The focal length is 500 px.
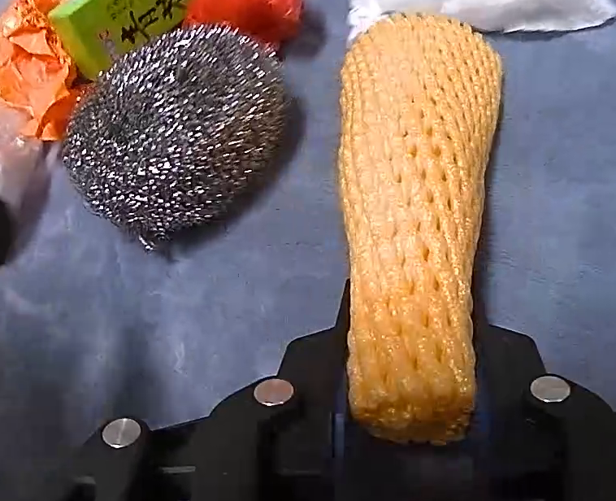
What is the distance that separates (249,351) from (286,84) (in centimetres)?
10.6

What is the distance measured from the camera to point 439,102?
0.126 meters

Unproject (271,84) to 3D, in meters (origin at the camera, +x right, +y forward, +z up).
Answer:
(-0.013, 0.155, 0.052)

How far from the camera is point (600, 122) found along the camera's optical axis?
0.454 feet

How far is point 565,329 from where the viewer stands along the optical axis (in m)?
0.115

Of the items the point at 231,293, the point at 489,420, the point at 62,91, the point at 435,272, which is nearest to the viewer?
the point at 489,420

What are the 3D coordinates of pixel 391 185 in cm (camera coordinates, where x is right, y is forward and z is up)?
(1.9, 11.2, 1.5)

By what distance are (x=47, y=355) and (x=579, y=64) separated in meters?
0.220

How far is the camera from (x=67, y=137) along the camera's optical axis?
16.9cm

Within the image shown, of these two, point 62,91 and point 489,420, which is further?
point 62,91

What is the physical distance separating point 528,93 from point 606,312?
82mm

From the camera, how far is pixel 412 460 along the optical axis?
0.372ft

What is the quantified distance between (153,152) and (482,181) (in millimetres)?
98

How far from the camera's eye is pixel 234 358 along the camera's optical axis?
142 mm

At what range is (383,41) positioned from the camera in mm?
146

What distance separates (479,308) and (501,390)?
0.159 feet

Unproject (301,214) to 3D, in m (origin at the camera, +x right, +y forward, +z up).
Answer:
(-0.002, 0.158, 0.011)

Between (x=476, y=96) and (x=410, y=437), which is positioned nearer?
(x=410, y=437)

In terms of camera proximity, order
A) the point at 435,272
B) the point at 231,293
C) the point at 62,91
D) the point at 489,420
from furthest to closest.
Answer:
the point at 62,91, the point at 231,293, the point at 435,272, the point at 489,420

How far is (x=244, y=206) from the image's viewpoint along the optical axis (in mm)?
167

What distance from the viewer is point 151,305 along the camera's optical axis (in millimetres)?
161

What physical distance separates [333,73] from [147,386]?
0.429 ft

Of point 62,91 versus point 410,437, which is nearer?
point 410,437
